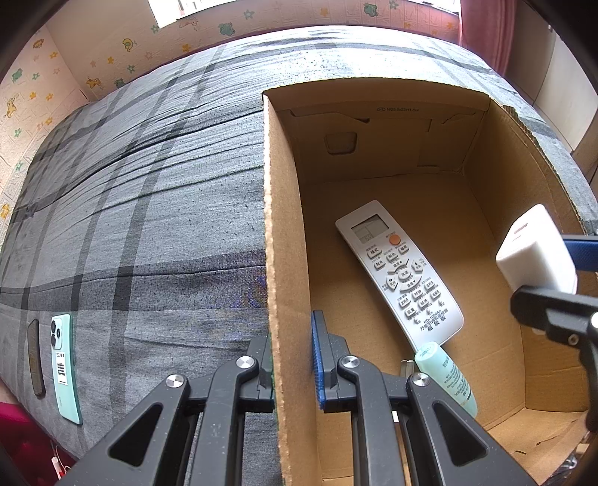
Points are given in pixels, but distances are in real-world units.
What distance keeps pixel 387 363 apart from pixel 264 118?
191mm

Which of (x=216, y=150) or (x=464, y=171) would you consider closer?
(x=464, y=171)

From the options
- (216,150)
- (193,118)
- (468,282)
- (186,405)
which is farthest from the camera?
(193,118)

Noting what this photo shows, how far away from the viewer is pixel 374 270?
0.546ft

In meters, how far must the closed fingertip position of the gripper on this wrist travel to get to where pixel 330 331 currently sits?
0.052

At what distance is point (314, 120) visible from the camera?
16.1 centimetres

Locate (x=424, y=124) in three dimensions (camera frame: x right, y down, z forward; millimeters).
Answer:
(118, -122, 159)

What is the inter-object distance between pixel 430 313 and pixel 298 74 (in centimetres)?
45.2

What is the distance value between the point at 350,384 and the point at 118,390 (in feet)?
0.803

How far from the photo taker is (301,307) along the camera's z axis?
0.099 m

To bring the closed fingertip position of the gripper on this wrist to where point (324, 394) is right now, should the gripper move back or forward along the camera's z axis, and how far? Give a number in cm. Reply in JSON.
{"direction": "back", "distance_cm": 6.1}

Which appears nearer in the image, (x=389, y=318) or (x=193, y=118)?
(x=389, y=318)

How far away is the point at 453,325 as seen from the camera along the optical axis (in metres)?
0.133

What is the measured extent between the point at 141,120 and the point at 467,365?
2.237 feet

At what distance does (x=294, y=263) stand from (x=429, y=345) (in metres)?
0.109

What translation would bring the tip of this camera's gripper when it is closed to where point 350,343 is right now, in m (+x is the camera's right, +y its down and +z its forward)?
(0.042, 0.030, 0.034)

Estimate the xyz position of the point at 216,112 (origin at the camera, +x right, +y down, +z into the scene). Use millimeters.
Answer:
(-136, -253, 324)

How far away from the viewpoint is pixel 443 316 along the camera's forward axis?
5.42 inches

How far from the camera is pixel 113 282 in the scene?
0.693 ft

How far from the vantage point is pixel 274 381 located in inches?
2.60

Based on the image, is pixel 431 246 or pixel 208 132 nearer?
pixel 431 246

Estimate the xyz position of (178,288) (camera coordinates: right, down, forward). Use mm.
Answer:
(-112, 29, 201)

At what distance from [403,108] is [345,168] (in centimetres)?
8.4

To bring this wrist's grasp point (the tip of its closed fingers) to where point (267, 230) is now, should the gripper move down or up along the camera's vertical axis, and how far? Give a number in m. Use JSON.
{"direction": "up", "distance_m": 0.045}

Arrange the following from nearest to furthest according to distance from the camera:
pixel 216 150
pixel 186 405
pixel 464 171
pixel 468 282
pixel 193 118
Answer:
1. pixel 186 405
2. pixel 468 282
3. pixel 464 171
4. pixel 216 150
5. pixel 193 118

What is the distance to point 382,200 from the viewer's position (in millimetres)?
208

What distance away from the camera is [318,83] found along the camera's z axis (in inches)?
5.17
